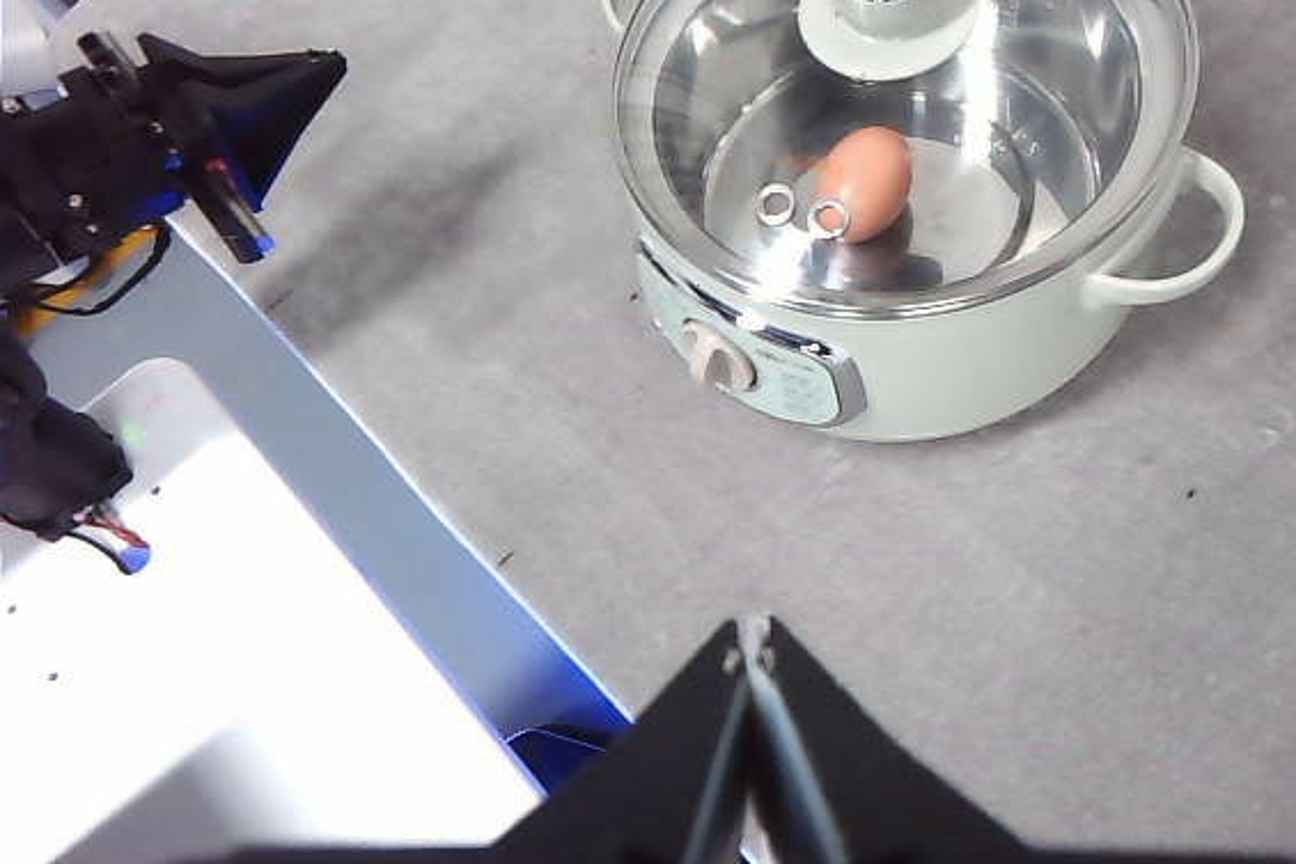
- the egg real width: 4 cm
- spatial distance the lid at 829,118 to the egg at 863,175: 9 cm
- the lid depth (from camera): 54 cm
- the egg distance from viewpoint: 46 cm
